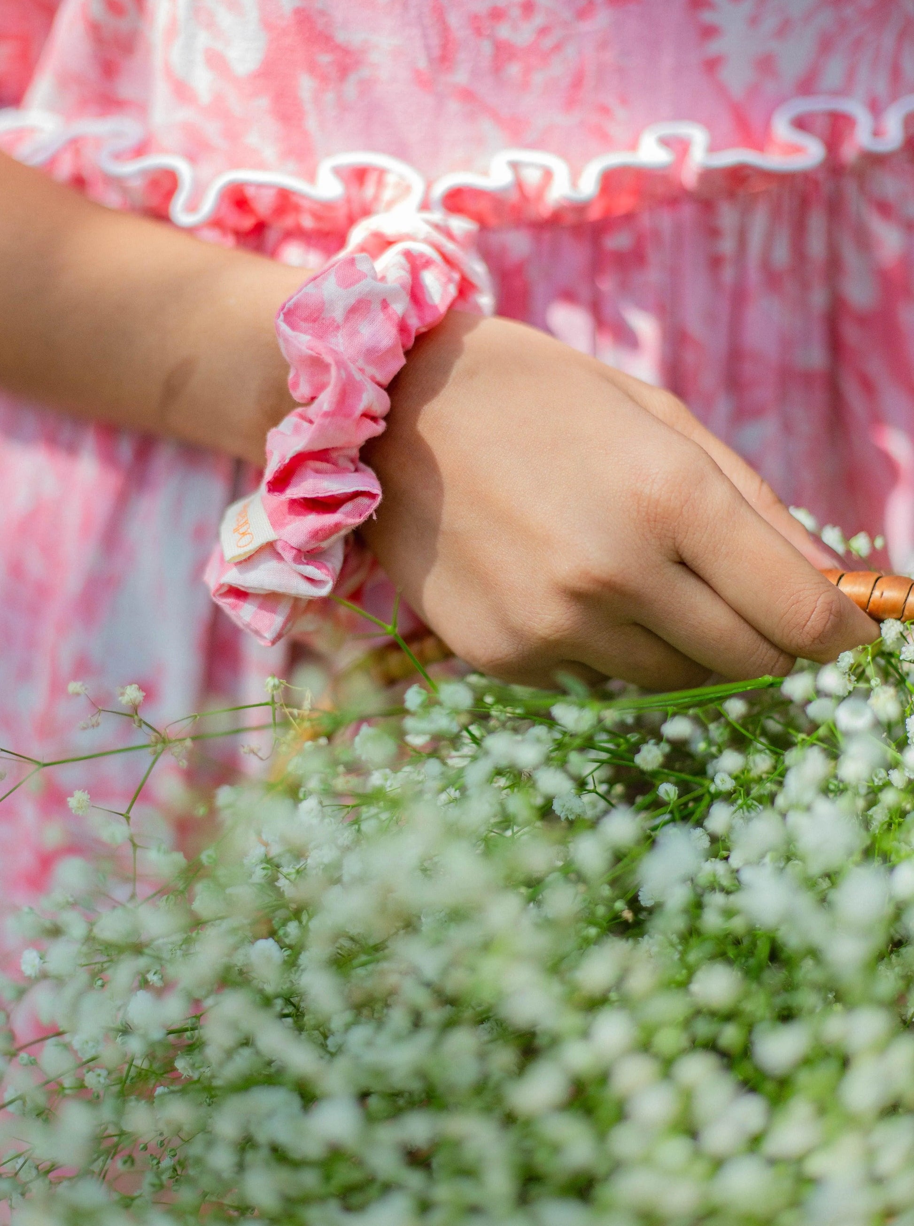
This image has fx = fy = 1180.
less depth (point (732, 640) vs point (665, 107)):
point (732, 640)
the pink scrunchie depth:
27.8 centimeters
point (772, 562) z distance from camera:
26.0 centimeters
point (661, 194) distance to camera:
34.3 centimeters
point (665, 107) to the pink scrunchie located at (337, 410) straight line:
14.6 centimeters
